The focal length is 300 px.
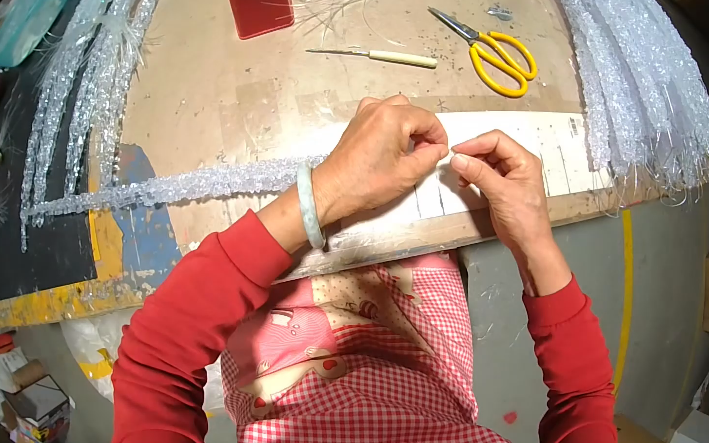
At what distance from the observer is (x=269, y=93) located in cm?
30.6

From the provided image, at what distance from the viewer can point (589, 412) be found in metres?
0.184

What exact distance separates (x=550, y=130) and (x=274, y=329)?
45.8 cm

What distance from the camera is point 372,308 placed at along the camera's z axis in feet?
1.484

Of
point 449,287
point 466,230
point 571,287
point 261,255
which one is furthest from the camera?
point 449,287

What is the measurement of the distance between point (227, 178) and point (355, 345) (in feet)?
0.888

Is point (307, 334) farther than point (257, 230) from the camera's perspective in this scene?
Yes

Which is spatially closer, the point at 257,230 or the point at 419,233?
the point at 257,230

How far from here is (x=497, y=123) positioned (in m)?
0.319

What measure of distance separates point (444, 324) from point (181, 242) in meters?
0.404

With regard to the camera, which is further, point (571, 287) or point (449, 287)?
point (449, 287)

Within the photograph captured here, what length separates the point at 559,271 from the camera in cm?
23.4

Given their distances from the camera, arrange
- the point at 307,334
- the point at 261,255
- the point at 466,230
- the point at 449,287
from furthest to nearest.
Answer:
the point at 449,287 → the point at 307,334 → the point at 466,230 → the point at 261,255

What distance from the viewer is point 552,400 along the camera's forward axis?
10.01 inches

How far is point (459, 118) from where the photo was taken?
31.7cm

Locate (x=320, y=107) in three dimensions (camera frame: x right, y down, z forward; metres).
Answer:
(-0.039, -0.124, 0.310)

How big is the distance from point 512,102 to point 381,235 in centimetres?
23.9

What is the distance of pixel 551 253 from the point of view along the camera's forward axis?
233mm

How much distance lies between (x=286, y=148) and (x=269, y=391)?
293 mm

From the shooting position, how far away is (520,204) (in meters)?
0.231

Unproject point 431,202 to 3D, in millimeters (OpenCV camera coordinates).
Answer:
(81, -20, 310)

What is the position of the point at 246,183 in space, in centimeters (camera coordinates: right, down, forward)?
(-10.3, -3.7, 27.4)

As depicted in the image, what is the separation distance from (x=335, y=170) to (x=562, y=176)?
299 millimetres
